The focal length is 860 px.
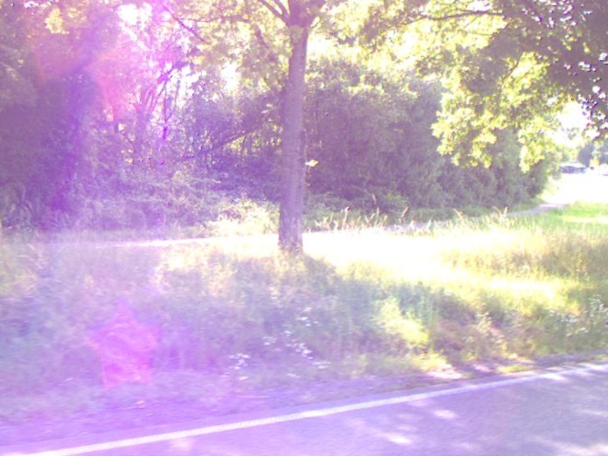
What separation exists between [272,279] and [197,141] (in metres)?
27.1

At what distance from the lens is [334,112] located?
3850cm

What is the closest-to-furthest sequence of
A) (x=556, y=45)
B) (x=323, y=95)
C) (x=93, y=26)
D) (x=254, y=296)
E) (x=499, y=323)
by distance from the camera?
(x=254, y=296) < (x=499, y=323) < (x=556, y=45) < (x=93, y=26) < (x=323, y=95)

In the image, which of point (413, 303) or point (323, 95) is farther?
point (323, 95)

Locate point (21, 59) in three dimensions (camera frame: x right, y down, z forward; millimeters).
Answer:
(-8211, -4703, 23941)

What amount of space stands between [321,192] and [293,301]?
27.4 m

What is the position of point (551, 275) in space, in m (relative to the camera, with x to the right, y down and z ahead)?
(3.45, 0.63, 13.11)

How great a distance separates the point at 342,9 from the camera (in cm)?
2676

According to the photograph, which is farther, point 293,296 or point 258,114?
point 258,114

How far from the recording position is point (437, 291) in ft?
37.2

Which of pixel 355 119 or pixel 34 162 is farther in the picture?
pixel 355 119

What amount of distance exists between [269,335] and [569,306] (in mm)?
5256

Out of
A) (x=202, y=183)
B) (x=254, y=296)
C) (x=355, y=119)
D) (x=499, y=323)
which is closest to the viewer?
(x=254, y=296)

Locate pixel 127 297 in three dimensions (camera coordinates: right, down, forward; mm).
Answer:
(-1946, 744, 9345)

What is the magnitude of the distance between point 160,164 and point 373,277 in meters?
23.1

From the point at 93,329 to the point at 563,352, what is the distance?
4658 mm

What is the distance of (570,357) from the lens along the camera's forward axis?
28.7 feet

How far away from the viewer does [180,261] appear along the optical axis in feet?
44.7

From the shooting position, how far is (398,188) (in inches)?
1845

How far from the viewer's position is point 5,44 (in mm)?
22095

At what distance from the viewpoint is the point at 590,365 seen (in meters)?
8.35

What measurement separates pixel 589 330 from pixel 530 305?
1290 mm

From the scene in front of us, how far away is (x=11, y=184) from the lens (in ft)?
75.4
